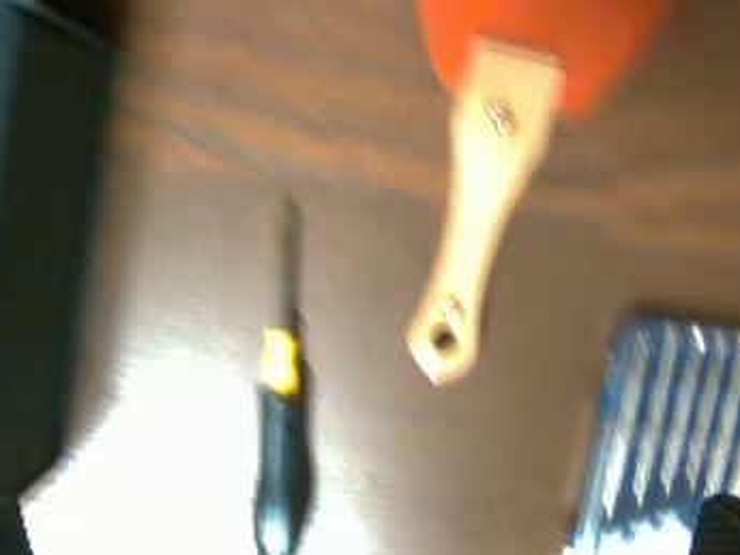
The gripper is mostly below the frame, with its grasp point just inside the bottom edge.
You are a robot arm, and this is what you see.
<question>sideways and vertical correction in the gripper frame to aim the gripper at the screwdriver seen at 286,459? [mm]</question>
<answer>Shift 28mm to the left and 105mm down.</answer>
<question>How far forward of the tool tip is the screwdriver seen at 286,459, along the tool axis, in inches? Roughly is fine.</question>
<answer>6in forward.</answer>
